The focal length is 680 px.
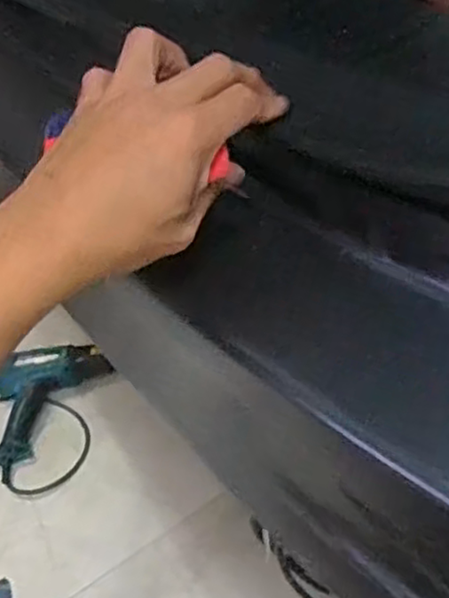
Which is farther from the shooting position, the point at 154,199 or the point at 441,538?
the point at 441,538

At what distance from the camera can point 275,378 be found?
1.043 feet

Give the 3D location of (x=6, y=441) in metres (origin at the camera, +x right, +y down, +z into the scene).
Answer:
(-0.353, 0.229, 1.143)

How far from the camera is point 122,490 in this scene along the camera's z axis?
1.075 meters

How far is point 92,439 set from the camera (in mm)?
1148

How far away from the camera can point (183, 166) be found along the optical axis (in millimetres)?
288

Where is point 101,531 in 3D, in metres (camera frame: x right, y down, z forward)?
(-0.179, 0.339, 1.032)

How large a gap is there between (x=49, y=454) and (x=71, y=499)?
9.3 cm

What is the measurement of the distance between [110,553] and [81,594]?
0.063 metres

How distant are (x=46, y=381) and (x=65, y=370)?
0.036 m

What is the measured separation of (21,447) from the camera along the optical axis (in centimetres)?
114.4

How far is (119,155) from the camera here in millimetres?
287

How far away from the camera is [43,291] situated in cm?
27.6

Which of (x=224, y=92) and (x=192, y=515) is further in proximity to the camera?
(x=192, y=515)

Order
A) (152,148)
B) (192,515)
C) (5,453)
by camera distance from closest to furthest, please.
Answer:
1. (152,148)
2. (192,515)
3. (5,453)

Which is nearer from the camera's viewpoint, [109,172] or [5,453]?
[109,172]

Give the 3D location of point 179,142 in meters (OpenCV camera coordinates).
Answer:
(-0.019, -0.067, 0.285)

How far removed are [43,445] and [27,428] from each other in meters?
0.044

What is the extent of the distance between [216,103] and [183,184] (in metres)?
0.040

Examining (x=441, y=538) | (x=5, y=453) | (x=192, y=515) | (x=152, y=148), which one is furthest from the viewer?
(x=5, y=453)

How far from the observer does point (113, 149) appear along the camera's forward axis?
287 millimetres

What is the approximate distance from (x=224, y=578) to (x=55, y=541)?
0.859 feet

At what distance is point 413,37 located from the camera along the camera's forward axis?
0.502 meters
